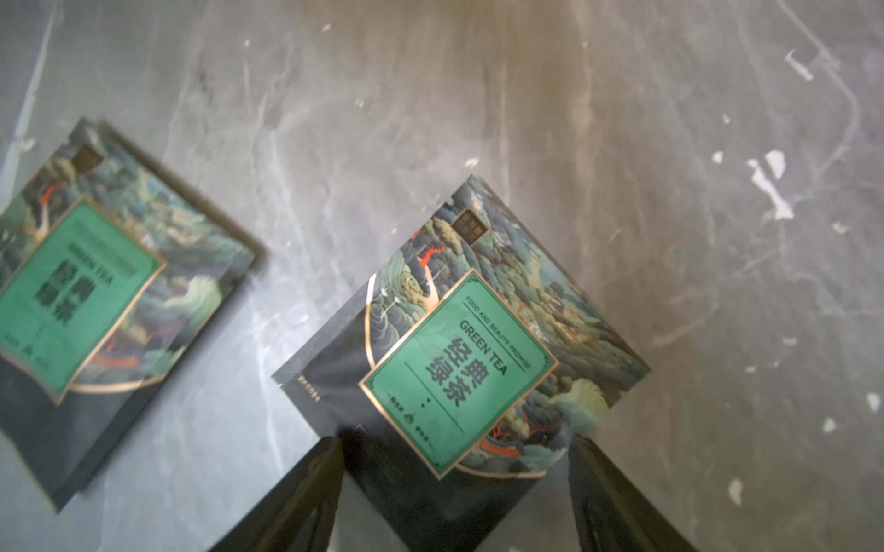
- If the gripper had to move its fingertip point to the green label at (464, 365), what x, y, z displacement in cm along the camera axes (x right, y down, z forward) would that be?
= (0.4, -2.4, 0.7)
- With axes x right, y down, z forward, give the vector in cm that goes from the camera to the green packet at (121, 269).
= (-10.8, -0.2, 10.1)
